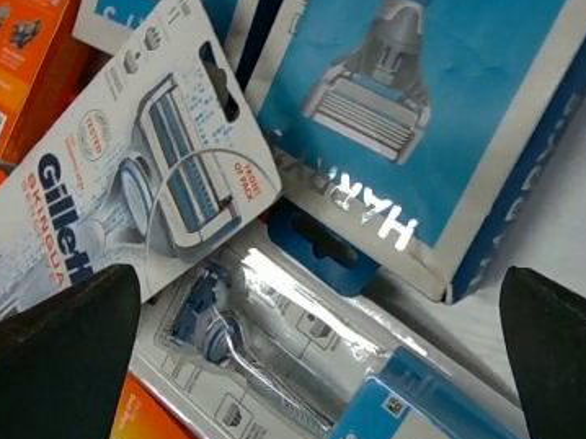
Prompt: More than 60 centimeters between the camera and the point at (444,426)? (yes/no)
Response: no

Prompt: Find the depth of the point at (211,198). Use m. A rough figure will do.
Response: 0.25 meters

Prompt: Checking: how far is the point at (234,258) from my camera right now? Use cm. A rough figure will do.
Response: 28 centimeters

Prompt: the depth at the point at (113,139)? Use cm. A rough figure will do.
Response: 29 centimeters

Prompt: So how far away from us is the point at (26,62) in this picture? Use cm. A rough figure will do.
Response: 33 centimeters

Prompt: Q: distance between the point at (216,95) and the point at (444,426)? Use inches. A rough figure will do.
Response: 6 inches

